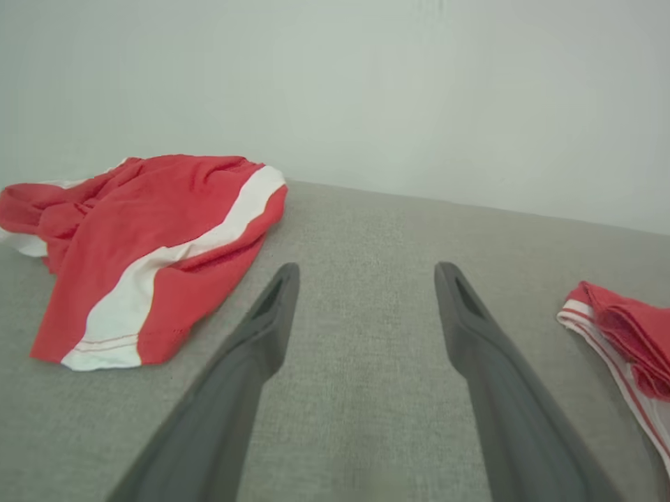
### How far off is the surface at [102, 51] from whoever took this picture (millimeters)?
Around 586 mm

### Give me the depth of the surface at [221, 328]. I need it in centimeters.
Around 22.5 cm

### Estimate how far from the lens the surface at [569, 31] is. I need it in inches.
Around 19.4 in

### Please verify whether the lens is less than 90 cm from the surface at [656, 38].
Yep

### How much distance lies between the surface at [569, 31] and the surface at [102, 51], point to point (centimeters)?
Around 75.8 cm

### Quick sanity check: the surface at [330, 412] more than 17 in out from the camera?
Nope

